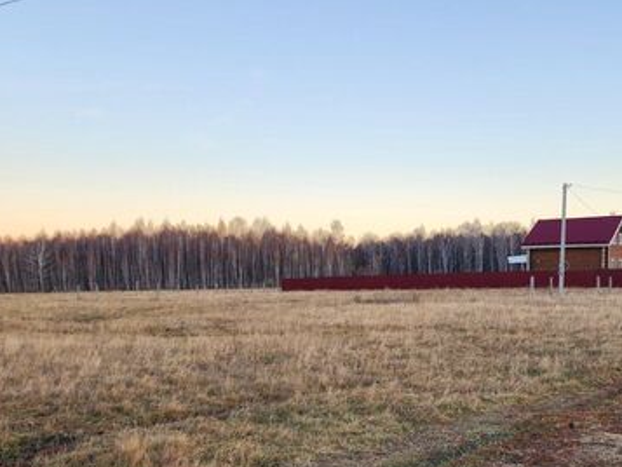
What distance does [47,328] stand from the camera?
91.0ft

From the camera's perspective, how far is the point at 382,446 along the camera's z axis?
906cm

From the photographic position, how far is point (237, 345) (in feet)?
62.8

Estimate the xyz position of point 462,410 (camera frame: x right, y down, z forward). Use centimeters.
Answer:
(214, 249, 1101)

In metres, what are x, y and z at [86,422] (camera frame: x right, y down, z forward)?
(-3.04, 2.57, 11.06)

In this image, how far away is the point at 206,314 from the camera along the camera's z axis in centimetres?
3328

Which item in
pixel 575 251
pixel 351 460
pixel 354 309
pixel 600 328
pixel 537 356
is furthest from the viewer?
pixel 575 251

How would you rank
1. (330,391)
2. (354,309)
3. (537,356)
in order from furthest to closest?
(354,309) > (537,356) > (330,391)

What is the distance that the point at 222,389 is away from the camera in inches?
527

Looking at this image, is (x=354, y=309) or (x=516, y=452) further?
(x=354, y=309)

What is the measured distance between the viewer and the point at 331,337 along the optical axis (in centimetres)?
2092

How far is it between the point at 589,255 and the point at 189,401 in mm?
51765

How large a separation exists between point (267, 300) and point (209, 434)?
3555 centimetres

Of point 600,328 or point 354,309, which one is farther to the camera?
point 354,309

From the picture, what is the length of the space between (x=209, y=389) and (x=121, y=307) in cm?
2941

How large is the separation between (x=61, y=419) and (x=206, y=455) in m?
3.51

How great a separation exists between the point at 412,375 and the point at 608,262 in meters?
48.9

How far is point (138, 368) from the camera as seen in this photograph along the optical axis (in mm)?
15617

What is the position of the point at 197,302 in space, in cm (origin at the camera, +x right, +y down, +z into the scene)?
(-647, 397, 4618)

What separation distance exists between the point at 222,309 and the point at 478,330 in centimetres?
1746

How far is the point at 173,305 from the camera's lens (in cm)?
4276

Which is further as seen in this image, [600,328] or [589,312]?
[589,312]

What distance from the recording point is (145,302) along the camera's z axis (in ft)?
158
